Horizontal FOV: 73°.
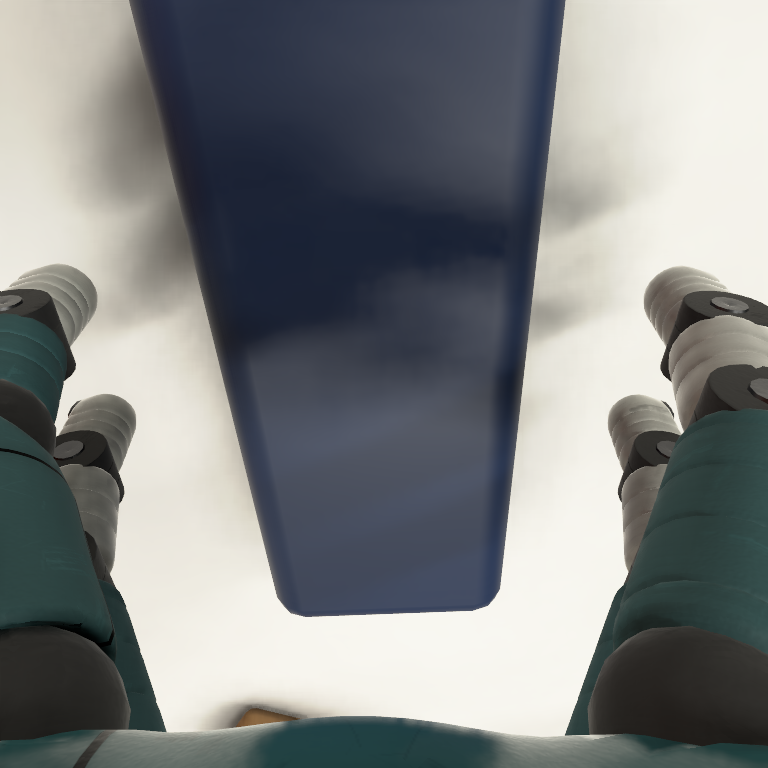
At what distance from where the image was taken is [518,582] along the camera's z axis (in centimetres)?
25.3

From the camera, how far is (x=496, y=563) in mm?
177

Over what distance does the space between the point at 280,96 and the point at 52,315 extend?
6.2 centimetres

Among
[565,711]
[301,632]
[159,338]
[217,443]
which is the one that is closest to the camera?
[159,338]

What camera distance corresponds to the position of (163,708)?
0.312 m

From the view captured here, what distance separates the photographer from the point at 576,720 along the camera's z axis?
0.077m

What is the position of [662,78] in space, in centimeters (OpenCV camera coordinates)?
(7.6, -8.3, 14.1)

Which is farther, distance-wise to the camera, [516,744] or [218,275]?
[218,275]

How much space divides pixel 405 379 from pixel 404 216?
0.041 meters

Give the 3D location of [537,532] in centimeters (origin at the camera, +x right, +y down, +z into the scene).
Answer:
(6.9, 6.7, 23.4)

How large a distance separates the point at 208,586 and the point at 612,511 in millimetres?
192

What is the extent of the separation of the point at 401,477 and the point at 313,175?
86mm

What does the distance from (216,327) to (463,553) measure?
0.346 ft

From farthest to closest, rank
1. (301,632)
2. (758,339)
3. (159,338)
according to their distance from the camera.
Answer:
(301,632), (159,338), (758,339)

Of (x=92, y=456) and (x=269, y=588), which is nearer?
(x=92, y=456)

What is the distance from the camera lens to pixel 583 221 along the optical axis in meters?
0.161

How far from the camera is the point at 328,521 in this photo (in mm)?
162

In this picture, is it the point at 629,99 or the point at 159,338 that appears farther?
the point at 159,338

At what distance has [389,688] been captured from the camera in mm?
303

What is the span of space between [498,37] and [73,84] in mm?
115

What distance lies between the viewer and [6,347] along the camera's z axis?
0.086m

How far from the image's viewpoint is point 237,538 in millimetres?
235

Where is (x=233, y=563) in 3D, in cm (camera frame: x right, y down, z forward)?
(-7.1, 8.4, 24.4)
